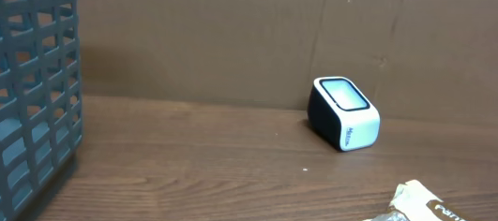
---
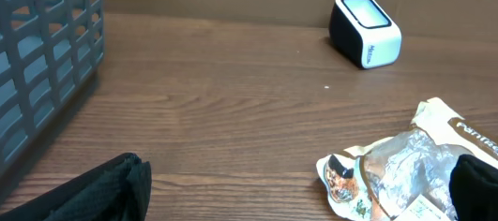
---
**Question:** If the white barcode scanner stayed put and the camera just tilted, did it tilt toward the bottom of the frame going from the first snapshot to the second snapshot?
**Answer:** yes

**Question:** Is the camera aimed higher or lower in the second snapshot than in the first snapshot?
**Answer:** lower

